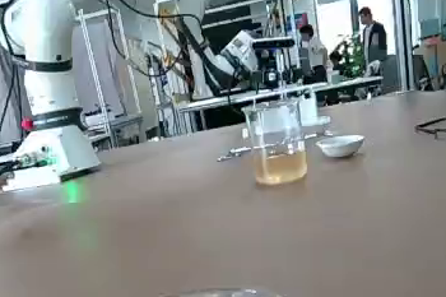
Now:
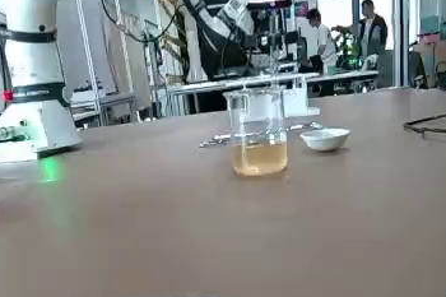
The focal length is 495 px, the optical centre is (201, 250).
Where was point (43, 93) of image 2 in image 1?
[62, 119]
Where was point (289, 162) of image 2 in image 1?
[309, 169]
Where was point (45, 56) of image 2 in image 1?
[62, 84]
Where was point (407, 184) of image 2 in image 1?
[426, 183]
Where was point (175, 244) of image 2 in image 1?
[211, 251]
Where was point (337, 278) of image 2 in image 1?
[371, 272]
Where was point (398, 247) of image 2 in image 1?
[425, 241]
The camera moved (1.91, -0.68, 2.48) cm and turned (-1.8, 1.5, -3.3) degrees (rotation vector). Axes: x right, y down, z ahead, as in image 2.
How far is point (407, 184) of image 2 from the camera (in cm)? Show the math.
Match in image 1: (426, 183)
Lens distortion: small
Corrected for the turn = (426, 183) rotated by (1.8, -1.5, 3.3) degrees = (415, 181)
Disparity in x = 415 - 407 = 8 px, too small to triangulate
Estimated depth ≈ 48.9 cm
